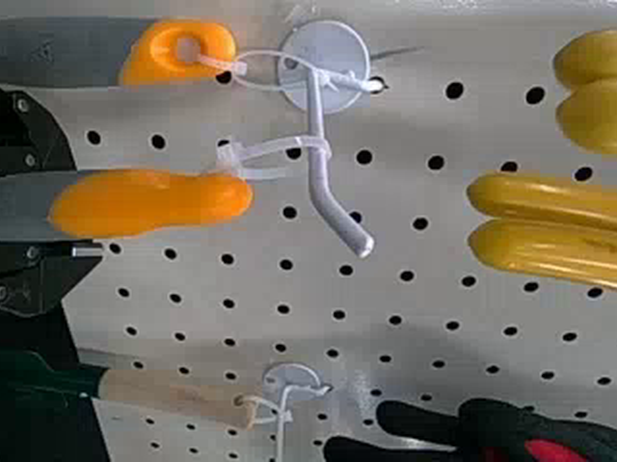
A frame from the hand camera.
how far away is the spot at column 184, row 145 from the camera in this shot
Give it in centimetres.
approx. 17.4 centimetres
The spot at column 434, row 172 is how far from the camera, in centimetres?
approx. 17.8 centimetres
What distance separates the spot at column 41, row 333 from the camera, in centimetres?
approx. 23.7 centimetres
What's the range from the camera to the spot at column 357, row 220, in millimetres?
approx. 191 millimetres
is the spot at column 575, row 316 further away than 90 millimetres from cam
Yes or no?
yes
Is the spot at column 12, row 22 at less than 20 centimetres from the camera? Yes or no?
yes
